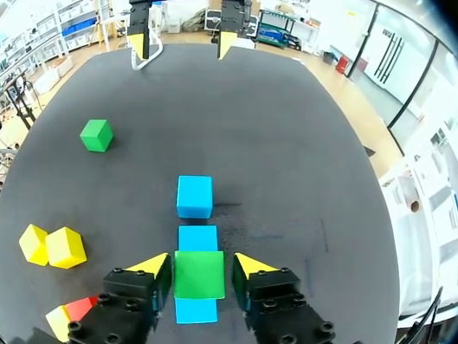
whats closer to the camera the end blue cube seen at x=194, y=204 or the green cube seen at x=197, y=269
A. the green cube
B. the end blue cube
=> A.
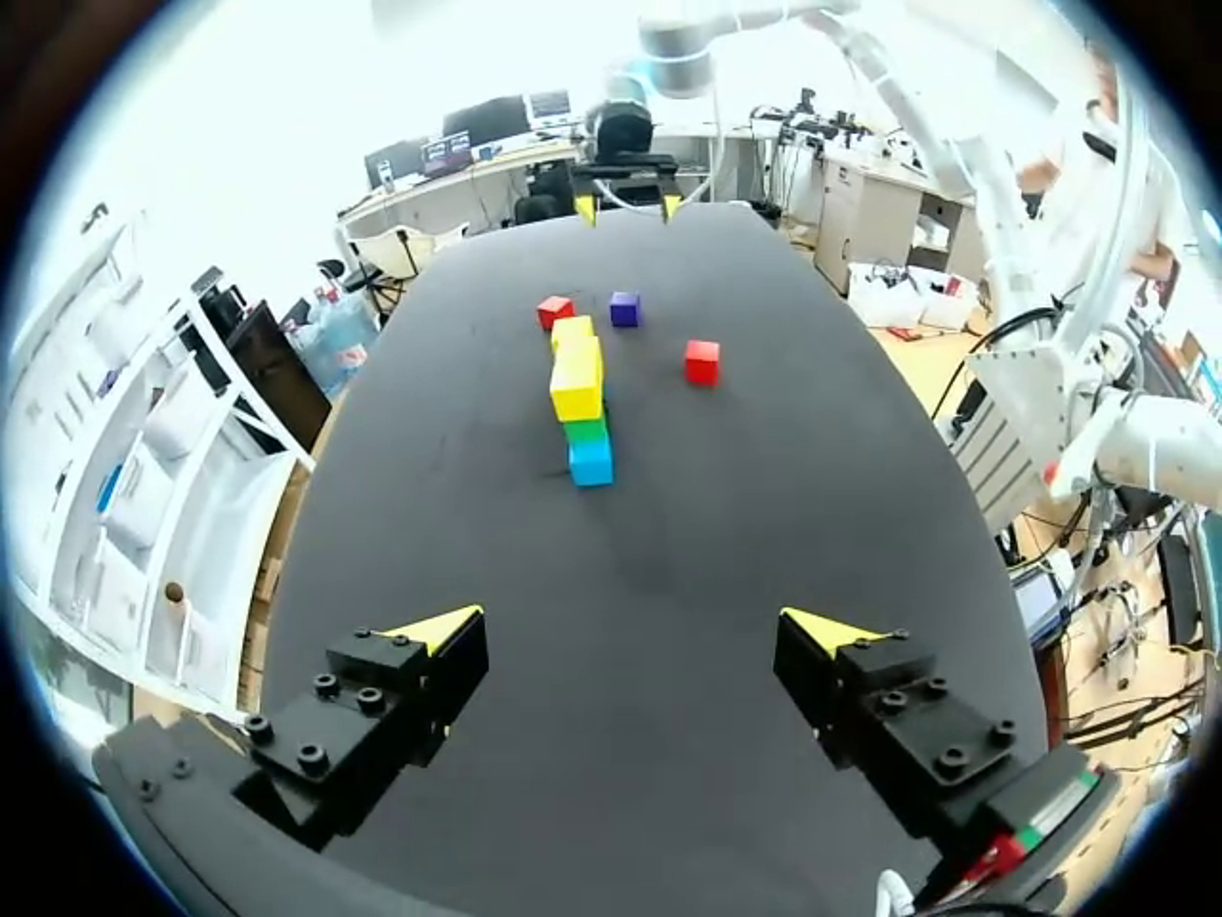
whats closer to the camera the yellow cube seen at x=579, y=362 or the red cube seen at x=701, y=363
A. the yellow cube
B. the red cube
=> A.
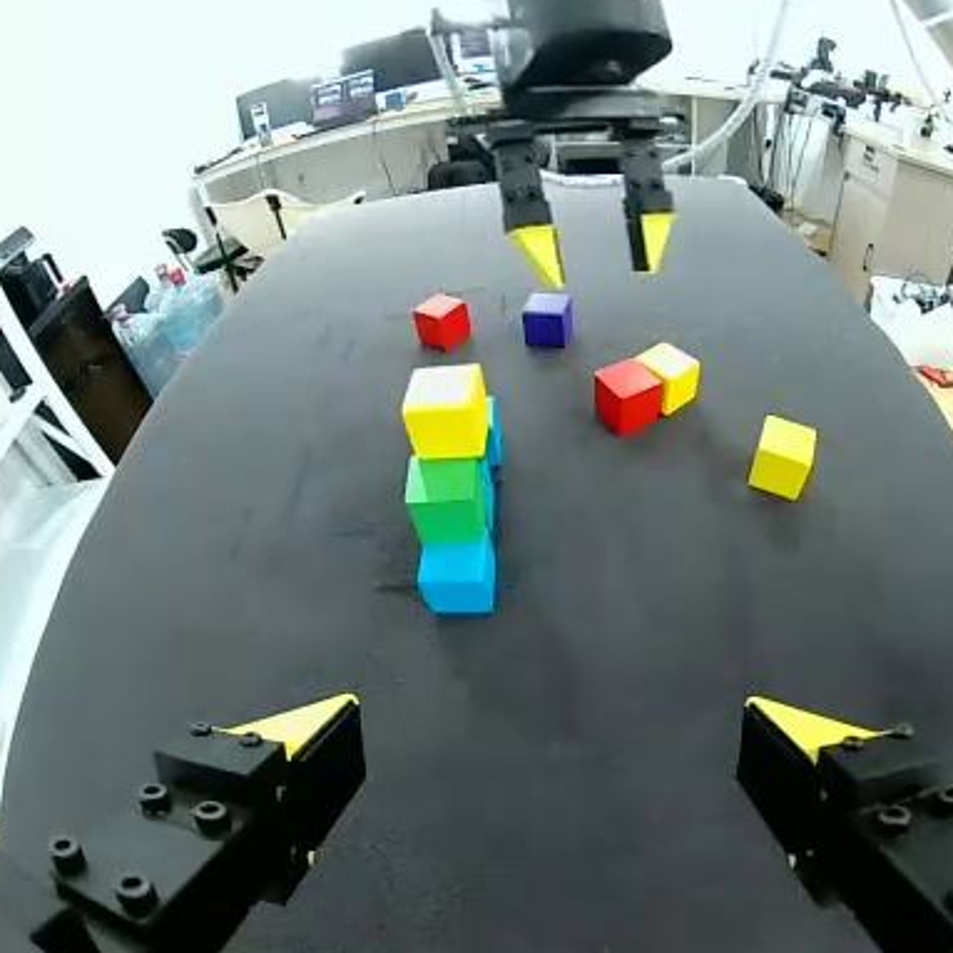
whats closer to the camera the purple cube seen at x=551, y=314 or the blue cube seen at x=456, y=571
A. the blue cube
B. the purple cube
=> A.
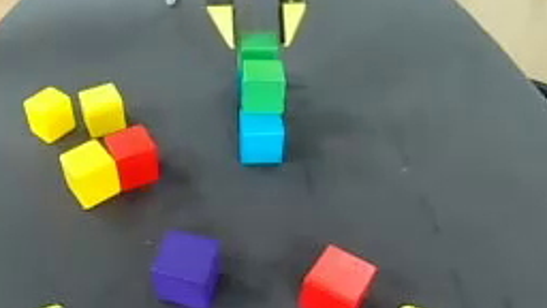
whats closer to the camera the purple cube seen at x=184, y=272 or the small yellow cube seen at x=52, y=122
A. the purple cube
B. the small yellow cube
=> A.
